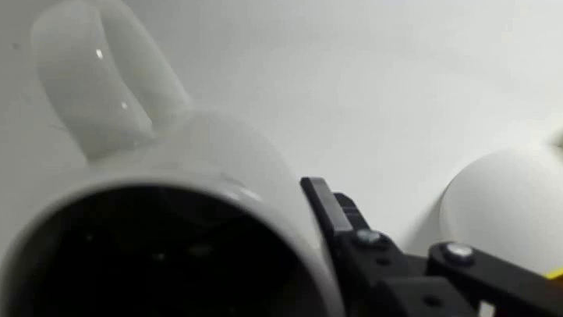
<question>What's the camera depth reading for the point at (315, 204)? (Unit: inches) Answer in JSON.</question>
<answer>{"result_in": 6.0}</answer>
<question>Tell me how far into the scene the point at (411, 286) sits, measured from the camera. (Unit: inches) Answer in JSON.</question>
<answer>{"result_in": 4.1}</answer>
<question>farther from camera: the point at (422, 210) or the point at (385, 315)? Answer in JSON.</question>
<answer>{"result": "point at (422, 210)"}</answer>
